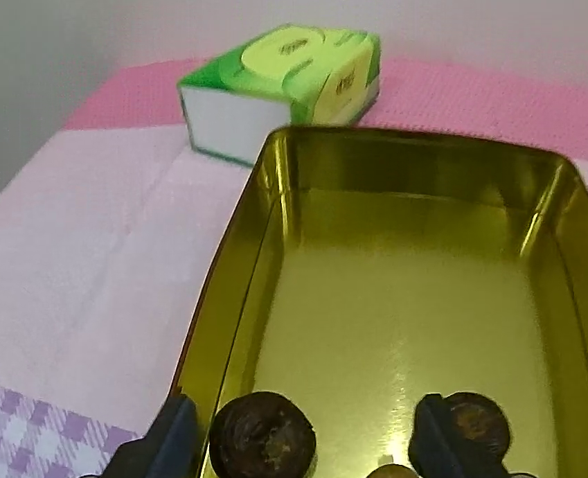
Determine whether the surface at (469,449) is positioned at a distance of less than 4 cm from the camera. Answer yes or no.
No

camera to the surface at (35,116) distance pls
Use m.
0.557 m

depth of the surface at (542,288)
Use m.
0.202 m

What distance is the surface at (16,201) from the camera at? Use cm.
30.6 cm

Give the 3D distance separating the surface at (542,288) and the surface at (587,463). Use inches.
3.9 in

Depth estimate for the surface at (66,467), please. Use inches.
6.1 in

